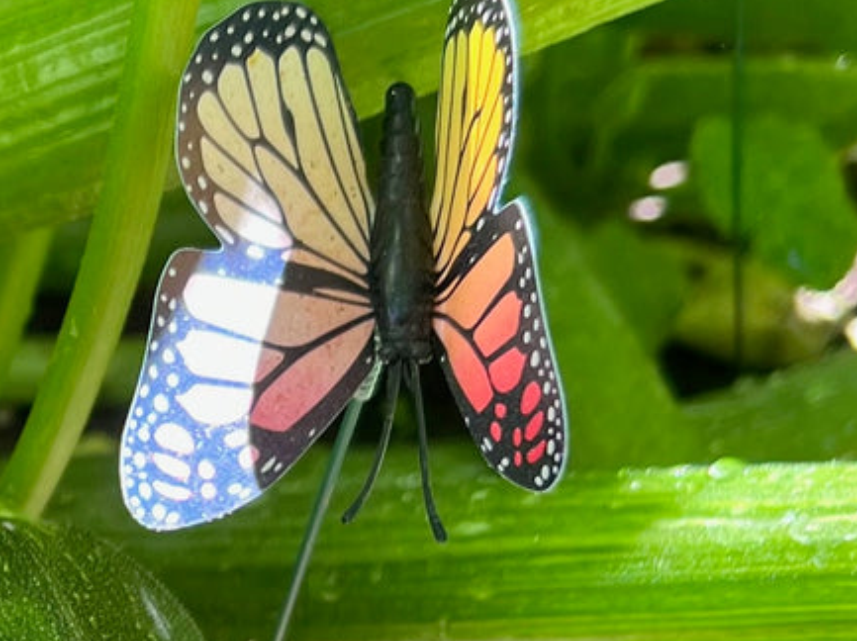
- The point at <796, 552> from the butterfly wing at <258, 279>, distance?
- around 13 cm
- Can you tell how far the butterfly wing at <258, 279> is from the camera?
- around 60 cm
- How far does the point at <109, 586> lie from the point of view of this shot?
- around 69 cm
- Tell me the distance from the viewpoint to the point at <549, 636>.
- around 70 cm
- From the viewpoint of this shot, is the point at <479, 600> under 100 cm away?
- yes
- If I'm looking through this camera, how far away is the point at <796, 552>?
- around 67 cm
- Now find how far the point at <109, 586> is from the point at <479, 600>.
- around 7 cm
